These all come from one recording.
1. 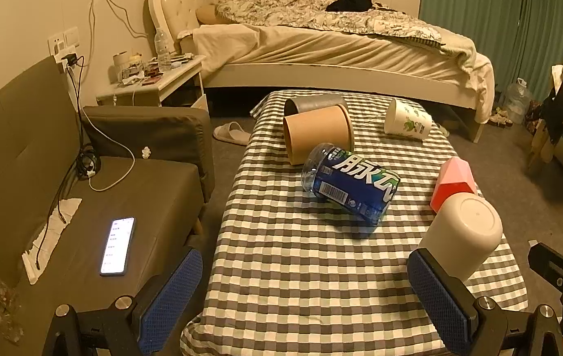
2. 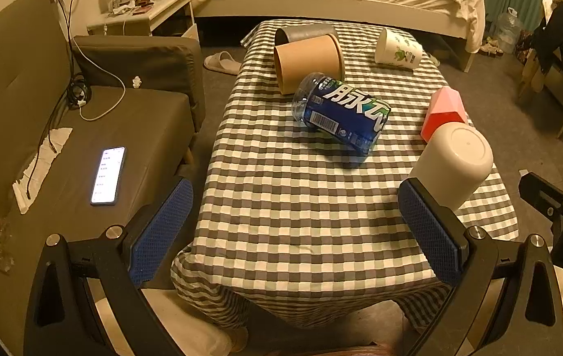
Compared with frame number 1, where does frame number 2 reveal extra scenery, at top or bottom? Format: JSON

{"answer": "bottom"}

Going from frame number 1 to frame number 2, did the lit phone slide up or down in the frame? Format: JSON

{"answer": "up"}

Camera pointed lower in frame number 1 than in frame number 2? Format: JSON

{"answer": "no"}

